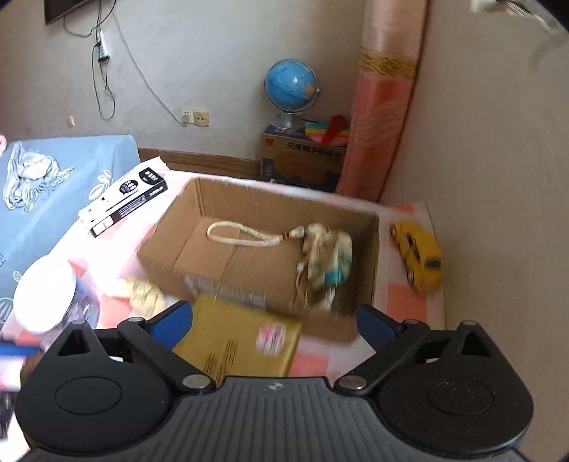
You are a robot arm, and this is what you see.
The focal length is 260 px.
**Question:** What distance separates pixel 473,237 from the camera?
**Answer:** 249 mm

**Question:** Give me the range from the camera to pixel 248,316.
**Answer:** 208 mm

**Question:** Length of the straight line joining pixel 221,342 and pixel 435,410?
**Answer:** 175 mm

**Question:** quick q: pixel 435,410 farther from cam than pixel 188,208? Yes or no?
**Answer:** no

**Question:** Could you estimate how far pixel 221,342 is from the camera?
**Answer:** 192 mm

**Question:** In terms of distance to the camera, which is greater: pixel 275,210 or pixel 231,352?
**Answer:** pixel 275,210

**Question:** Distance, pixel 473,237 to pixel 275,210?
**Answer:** 245 mm

